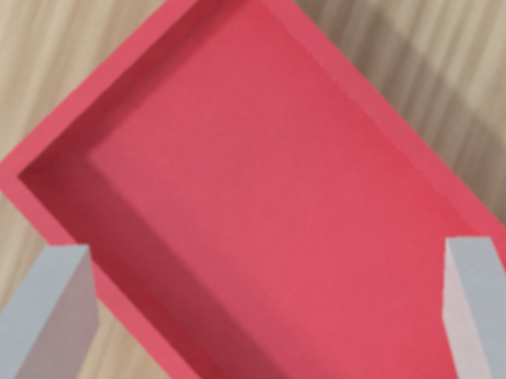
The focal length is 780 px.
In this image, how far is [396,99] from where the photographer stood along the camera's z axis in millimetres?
271

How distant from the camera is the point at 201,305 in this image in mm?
285

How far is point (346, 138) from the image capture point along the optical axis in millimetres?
272

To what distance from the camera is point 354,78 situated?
0.820 feet

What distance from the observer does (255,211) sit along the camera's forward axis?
27.9 cm

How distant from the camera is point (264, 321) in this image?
0.281 m

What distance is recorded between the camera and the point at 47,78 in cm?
29.1

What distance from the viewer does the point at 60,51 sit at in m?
0.289

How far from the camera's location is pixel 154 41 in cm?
26.0
